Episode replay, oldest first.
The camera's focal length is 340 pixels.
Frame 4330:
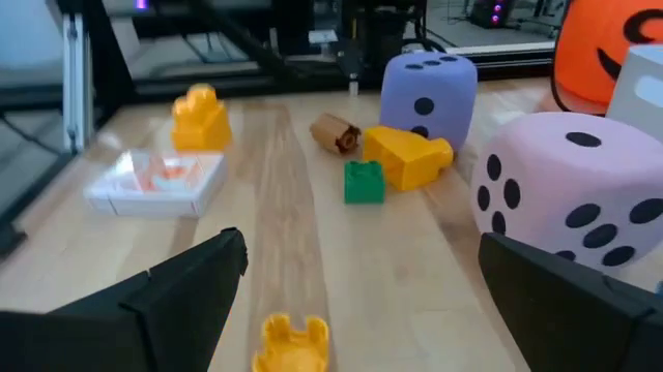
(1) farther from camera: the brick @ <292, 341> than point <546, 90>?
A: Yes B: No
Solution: B
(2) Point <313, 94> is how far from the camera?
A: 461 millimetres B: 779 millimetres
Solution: A
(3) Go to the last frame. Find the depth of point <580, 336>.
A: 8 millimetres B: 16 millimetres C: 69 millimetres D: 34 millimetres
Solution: C
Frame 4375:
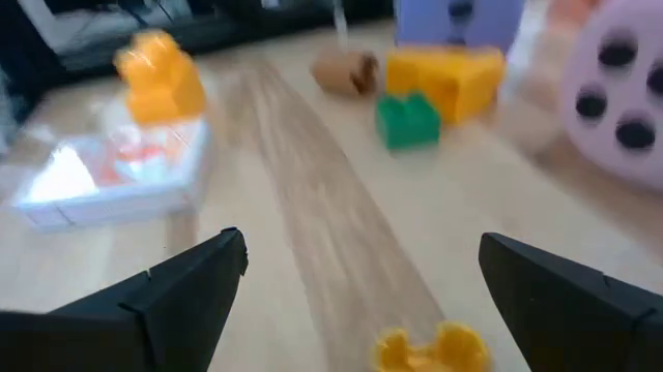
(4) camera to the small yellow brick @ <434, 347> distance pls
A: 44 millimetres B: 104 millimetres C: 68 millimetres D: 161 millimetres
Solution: B
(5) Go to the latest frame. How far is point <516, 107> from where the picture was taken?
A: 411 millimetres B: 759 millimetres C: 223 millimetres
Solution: C
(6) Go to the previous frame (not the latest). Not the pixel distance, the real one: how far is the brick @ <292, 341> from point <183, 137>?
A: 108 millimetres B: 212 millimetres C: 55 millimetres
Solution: B
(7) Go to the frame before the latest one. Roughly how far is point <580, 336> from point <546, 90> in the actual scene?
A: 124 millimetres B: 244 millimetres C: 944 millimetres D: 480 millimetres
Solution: D
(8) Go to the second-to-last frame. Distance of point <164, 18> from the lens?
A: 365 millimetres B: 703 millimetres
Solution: B
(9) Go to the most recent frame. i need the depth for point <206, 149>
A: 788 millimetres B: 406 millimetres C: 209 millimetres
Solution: C
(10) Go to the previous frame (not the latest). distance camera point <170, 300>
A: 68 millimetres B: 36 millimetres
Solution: A
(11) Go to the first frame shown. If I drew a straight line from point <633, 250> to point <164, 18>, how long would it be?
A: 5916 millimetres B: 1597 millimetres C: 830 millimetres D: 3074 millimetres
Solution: C
